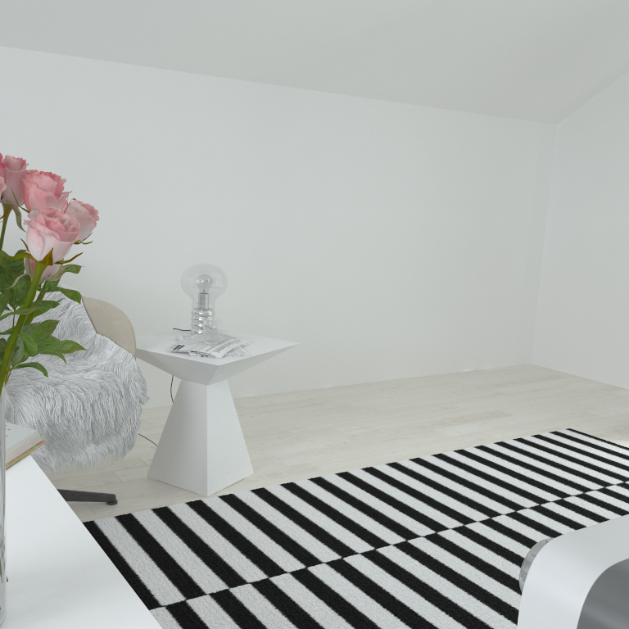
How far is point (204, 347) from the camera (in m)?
2.596
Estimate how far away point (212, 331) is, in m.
2.564
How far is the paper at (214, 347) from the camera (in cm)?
260.8
